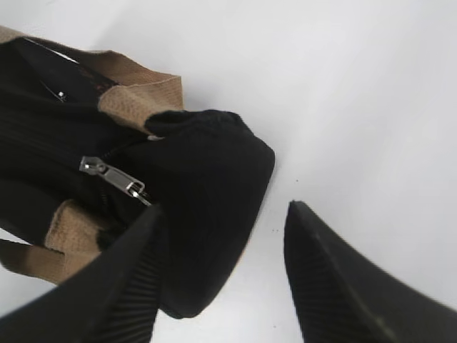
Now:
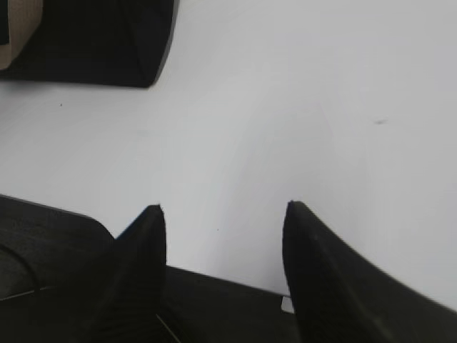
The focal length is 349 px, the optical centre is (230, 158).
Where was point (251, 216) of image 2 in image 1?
out of view
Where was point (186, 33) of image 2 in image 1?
[263, 241]
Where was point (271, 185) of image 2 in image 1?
out of view
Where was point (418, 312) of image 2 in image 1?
on the gripper
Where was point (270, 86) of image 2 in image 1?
out of view
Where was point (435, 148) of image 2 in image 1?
out of view
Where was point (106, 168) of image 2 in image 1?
out of view
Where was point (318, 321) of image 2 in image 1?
on the gripper
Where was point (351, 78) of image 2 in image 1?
out of view
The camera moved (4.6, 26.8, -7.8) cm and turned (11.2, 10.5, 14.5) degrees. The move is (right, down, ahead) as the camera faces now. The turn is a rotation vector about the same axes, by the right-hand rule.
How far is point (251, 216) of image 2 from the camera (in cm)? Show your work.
Same point in image 1: out of view, so can't triangulate
Estimated depth ≈ 31.6 cm
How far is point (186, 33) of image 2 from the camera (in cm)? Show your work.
Same point in image 1: (263, 241)
Lens distortion: small
Corrected for the turn = (263, 241) rotated by (-11.2, -10.5, -14.5) degrees = (229, 313)
Parallax in y = 313 − 33 = 280 px
Pixels from centre = 313 − 158 = 155 px
Depth = (focal length × move down − pixels from centre × move ahead) / parallax = (349 × 26.8 − 155 × (-7.8)) / 280 = (9353.2 − (-1209)) / 280 = 10562.2 / 280 = 37.7 cm
